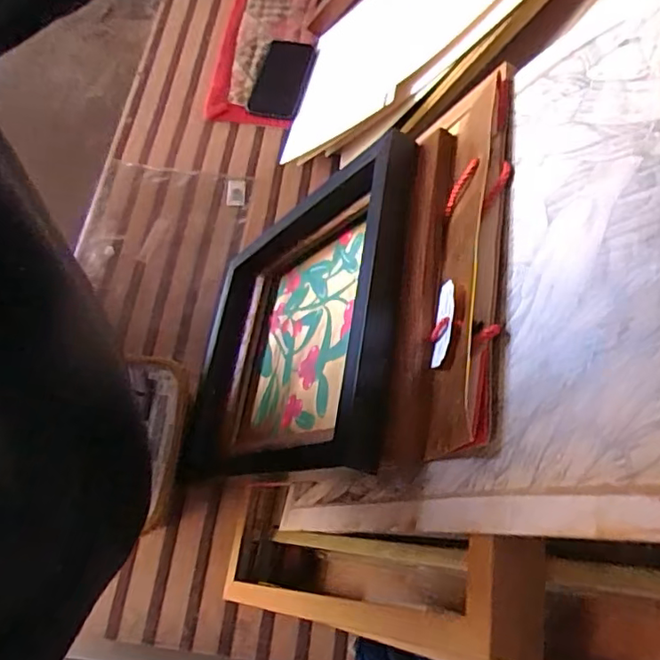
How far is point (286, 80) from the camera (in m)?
0.890
